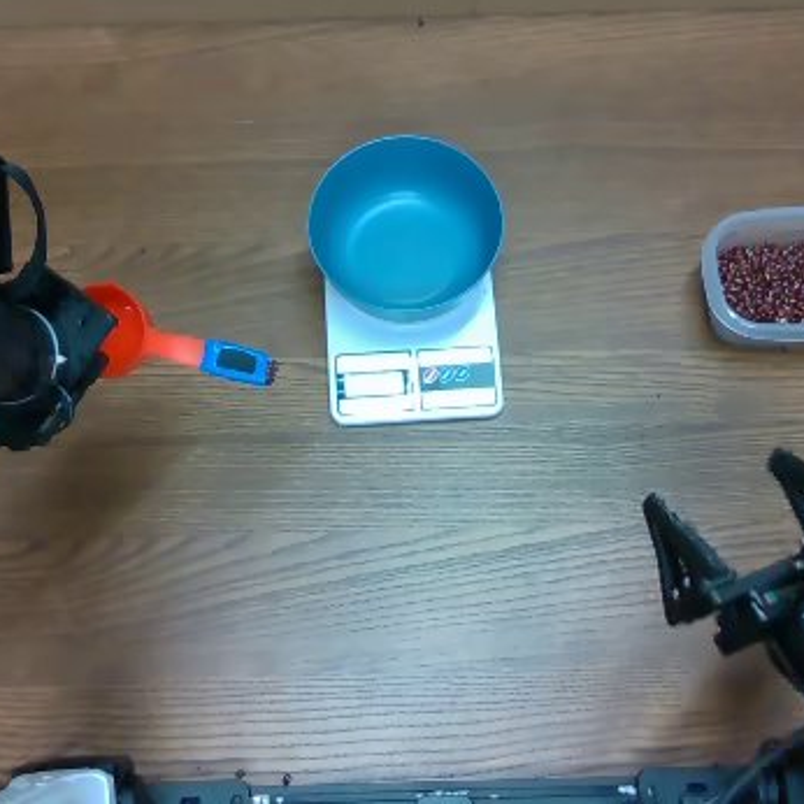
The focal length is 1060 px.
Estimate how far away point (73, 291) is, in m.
0.641
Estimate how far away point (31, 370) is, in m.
0.595
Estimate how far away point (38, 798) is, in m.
0.586
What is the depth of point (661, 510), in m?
0.680
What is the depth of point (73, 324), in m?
0.640
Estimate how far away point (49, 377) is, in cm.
61.7
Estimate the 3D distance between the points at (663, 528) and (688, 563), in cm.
4.0
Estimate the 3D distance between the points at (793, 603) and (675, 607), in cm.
7.3
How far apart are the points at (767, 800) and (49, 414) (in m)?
0.523
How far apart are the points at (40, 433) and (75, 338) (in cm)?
6.2
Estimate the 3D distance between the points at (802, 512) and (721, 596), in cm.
12.5
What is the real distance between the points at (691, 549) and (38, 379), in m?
0.402
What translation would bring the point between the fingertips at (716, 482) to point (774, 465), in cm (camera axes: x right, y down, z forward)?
4.4, -1.0, 1.5
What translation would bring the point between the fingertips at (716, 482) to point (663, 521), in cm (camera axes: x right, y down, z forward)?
-4.3, 2.3, -2.9
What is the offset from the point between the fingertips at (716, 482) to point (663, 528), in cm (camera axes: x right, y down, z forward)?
-4.3, 2.7, -2.7
